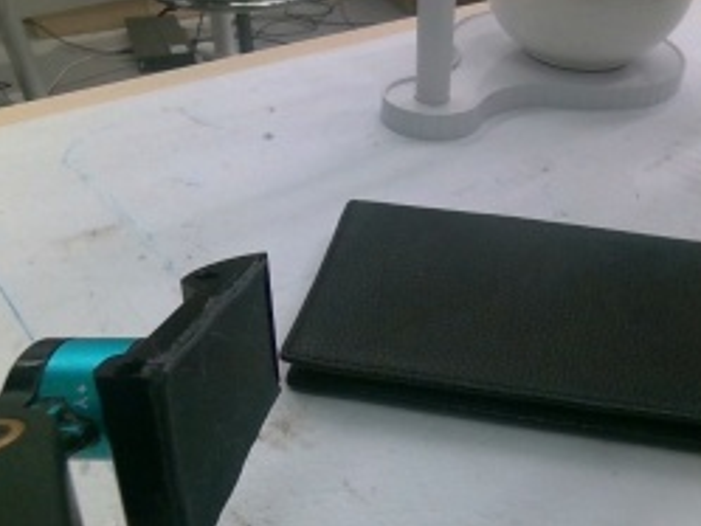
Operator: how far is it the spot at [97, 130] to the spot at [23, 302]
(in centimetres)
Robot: 14.3 centimetres
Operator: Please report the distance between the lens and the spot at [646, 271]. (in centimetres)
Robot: 21.7 centimetres
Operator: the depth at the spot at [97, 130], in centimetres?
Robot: 35.6 centimetres
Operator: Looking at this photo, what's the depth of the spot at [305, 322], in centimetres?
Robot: 20.4 centimetres
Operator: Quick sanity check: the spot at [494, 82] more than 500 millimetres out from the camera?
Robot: No
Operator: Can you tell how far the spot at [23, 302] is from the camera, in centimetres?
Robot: 24.4 centimetres
